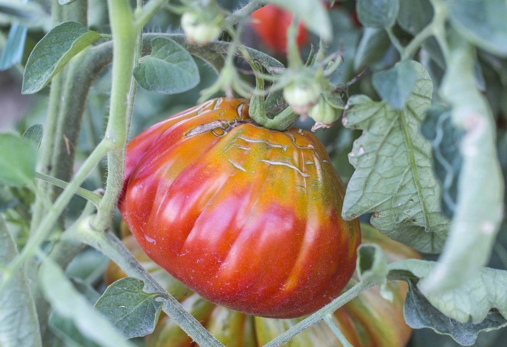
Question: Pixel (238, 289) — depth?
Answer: 316 mm.

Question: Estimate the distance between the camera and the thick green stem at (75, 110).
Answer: 403 mm.

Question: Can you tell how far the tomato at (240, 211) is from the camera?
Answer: 307 mm.

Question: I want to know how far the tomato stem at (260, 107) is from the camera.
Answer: 333 mm.

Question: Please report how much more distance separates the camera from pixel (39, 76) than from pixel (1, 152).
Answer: 46 mm.

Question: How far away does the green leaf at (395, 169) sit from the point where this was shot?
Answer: 311 mm.

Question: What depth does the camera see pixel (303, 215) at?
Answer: 312 mm.

